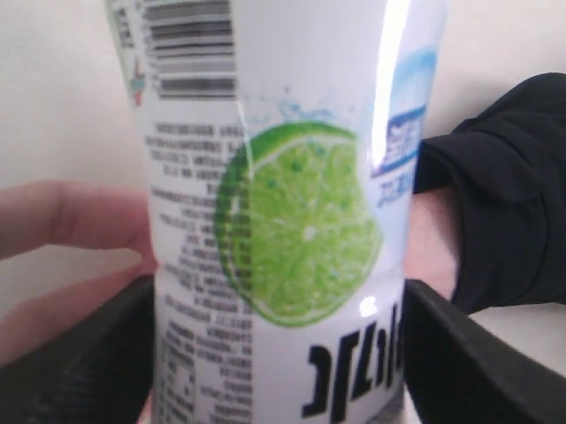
how far away is the spot at pixel (490, 267) from the camera in this shot
Measure in cm. A rough figure will do. Leave out the unit.
20
Which one's further back, the spot at pixel (475, 193) or the spot at pixel (239, 55)?
spot at pixel (475, 193)
Which one is deeper in the image, the spot at pixel (74, 24) or the spot at pixel (243, 109)?
spot at pixel (74, 24)
quick q: the spot at pixel (505, 76) under 70cm from the cam? (yes/no)
yes
Guess how far the spot at pixel (53, 289) is from the lens. Measure in cm. A rough figure will do. Leave out the unit.
17
